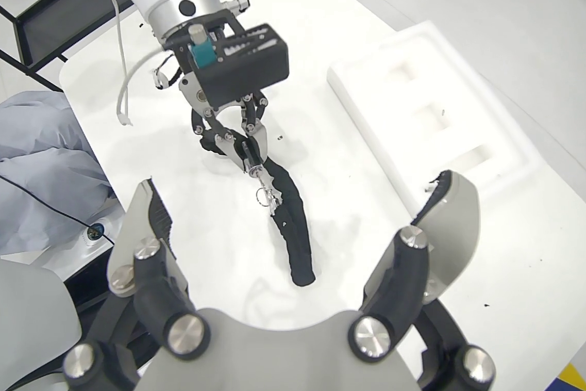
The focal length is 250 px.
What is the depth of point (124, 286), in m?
0.077
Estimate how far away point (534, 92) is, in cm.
103.8
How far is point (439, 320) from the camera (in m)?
0.076
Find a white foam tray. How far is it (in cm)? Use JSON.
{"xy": [426, 114], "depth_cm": 39.3}
